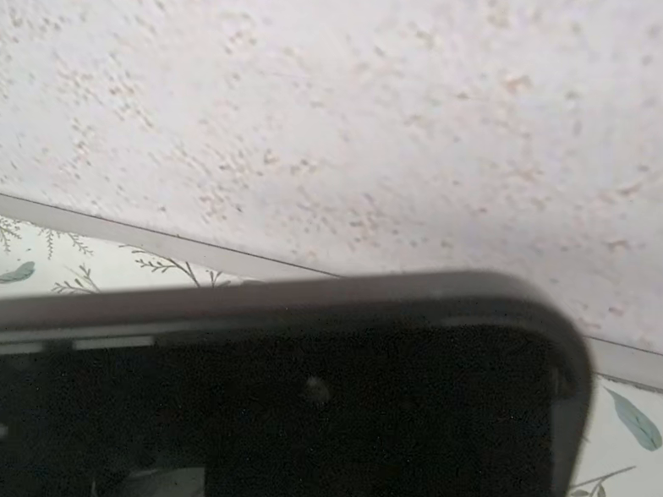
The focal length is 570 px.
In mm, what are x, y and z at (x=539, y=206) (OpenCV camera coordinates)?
(96, -17, 284)

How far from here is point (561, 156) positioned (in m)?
0.27

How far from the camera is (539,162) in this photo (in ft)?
0.89

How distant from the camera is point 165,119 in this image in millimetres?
314

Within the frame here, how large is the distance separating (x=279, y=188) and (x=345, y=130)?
0.06m

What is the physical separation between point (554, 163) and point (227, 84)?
0.513ft

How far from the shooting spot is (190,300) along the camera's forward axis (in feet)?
0.18

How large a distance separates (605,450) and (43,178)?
362 mm

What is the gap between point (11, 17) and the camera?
299mm

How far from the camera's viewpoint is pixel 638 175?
0.857 feet

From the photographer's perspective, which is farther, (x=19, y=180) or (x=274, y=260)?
(x=19, y=180)

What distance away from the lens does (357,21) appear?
25.1 centimetres

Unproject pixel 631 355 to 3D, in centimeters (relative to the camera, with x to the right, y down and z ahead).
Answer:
(14.9, 5.3, 30.1)

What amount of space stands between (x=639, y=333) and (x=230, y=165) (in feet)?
0.76

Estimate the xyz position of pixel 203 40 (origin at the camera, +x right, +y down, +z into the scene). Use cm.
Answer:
(-6.3, -9.1, 27.6)

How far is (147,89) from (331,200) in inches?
4.43

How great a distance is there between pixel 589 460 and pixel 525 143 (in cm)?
13.2

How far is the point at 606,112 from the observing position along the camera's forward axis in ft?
0.81

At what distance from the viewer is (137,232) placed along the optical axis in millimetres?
355
